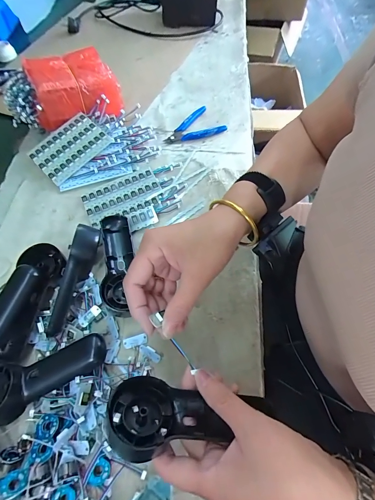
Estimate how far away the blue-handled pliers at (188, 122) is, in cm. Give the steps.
Opposite edges: (166, 143), (206, 108)
Physical size parallel to the image plane: about 10.3 cm
Size in pixels = sqrt((206 - 166)^2 + (143 - 108)^2) = 53 px
Focal length: about 280 px
Depth = focal length * physical size / size in pixels = 280 * 10.3 / 53 = 54.4 cm
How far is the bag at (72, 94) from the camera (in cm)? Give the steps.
Opposite edges: (36, 95), (115, 76)
Physical size parallel to the image plane: about 15.4 cm
Size in pixels = sqrt((115 - 36)^2 + (95 - 76)^2) = 81 px
Depth = focal length * physical size / size in pixels = 280 * 15.4 / 81 = 53.2 cm
